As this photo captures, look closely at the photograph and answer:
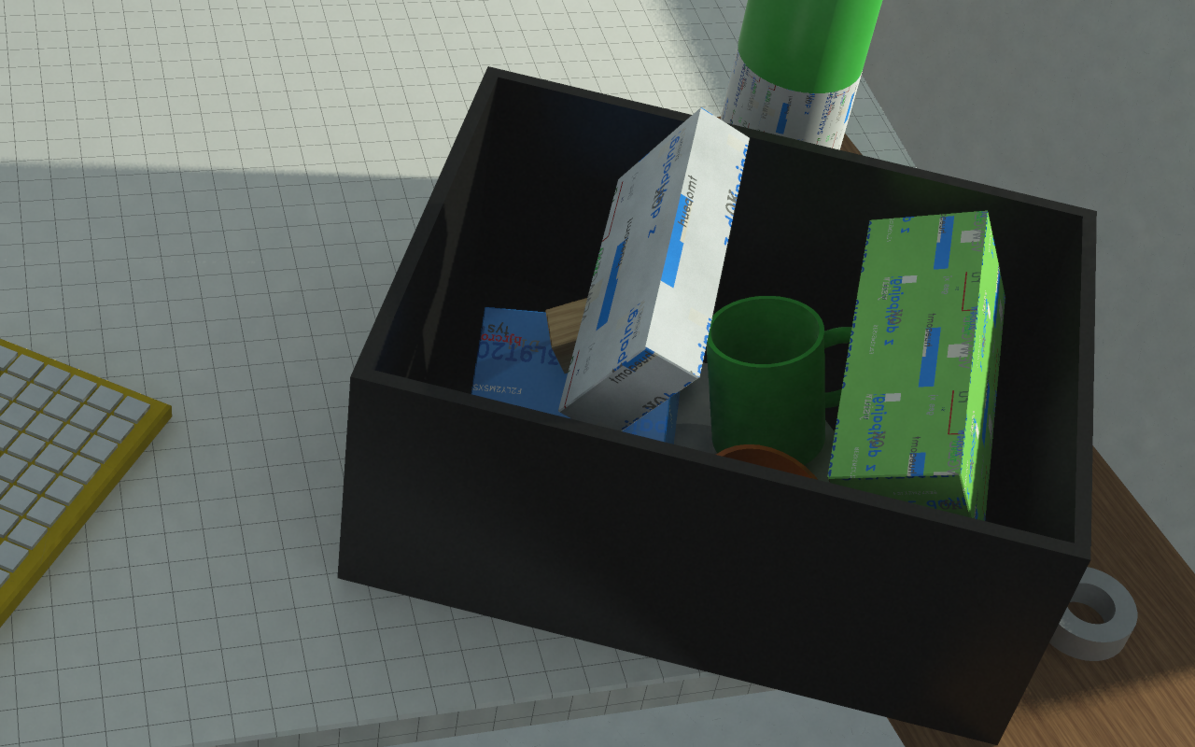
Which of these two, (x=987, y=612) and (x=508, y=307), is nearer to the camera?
(x=987, y=612)

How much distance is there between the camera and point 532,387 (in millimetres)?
1121

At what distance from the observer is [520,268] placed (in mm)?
1308

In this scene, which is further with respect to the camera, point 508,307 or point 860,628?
point 508,307

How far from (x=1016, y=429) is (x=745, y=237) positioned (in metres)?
0.219

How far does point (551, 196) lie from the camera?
1259mm

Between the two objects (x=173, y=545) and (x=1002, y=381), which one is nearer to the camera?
(x=173, y=545)

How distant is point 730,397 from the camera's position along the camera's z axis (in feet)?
3.738

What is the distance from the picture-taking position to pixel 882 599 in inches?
40.44

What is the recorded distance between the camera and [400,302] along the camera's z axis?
1.042 m

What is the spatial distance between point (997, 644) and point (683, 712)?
1.240 m

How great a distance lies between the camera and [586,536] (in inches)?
41.00

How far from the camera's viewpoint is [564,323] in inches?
43.25

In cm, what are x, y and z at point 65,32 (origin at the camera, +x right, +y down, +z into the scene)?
(-41.4, -26.5, 145.6)

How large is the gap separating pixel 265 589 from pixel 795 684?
12.43 inches

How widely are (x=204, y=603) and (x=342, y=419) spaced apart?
0.170m

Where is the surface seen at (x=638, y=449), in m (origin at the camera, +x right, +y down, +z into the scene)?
(0.021, 0.040, 0.987)
